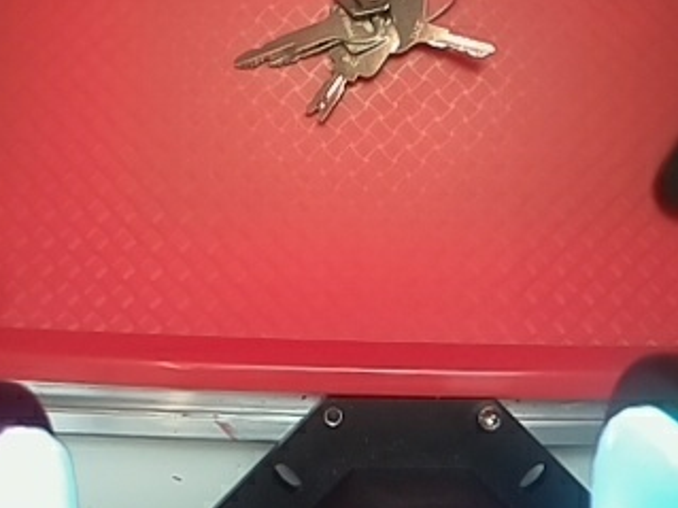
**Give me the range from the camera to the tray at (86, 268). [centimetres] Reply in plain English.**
Somewhere near 29.5 centimeters.

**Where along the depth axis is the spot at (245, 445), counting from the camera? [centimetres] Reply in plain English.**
It's about 30.5 centimeters away.

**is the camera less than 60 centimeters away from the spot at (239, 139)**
yes

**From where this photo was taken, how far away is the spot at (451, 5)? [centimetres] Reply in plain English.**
The depth is 29.3 centimeters.

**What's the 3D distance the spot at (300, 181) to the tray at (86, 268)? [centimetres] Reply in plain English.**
Looks like 9.8 centimeters.

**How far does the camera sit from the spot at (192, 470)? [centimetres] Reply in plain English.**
Roughly 30.5 centimeters from the viewpoint.

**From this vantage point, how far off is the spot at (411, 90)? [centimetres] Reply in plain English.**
Its depth is about 29.5 centimeters.

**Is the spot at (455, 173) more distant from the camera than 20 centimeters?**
yes

